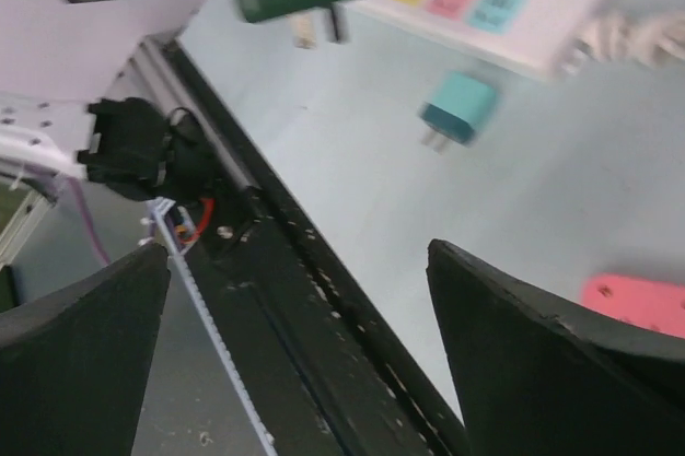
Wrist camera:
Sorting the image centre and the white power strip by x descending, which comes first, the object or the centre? The object
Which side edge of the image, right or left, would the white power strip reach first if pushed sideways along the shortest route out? Right
